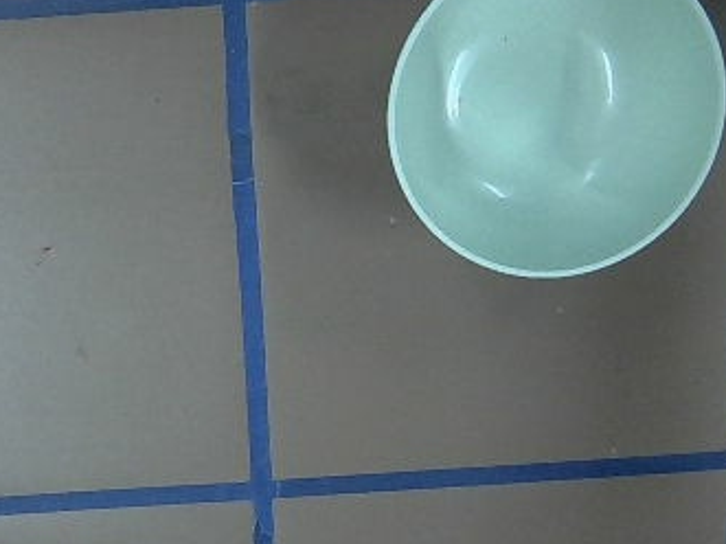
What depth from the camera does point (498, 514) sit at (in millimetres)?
519

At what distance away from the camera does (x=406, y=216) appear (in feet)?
1.557

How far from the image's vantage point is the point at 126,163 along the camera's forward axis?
0.451 meters

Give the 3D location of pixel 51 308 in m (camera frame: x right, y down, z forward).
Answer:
(-0.145, 0.017, 0.464)

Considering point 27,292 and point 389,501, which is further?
point 389,501

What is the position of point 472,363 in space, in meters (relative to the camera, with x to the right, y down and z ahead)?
(0.052, 0.043, 0.497)

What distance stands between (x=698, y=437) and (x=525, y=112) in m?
0.185

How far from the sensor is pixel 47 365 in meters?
0.471

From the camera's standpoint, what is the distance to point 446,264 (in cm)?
48.3

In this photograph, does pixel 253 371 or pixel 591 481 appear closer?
pixel 253 371

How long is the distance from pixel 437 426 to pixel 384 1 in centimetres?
20.2

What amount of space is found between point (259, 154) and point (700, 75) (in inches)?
7.26

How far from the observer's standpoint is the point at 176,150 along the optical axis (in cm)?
45.3

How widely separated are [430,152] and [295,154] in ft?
0.200

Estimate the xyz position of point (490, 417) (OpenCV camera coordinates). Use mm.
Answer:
(61, 70, 505)

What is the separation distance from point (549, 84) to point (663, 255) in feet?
0.326

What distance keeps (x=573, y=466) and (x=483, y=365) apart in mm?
70

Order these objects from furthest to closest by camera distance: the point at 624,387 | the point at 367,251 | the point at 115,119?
the point at 624,387
the point at 367,251
the point at 115,119

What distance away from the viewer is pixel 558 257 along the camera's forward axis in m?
0.439

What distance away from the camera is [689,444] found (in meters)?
0.521

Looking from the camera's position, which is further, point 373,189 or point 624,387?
point 624,387

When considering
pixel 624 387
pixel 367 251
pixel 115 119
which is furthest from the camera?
pixel 624 387

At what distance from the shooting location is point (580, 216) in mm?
456
